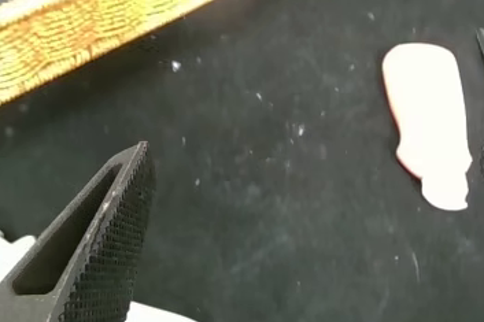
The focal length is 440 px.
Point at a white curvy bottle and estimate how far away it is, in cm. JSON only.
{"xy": [420, 66], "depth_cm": 30.4}
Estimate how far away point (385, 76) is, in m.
0.307
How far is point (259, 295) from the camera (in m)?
0.247
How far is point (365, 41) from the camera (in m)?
0.329
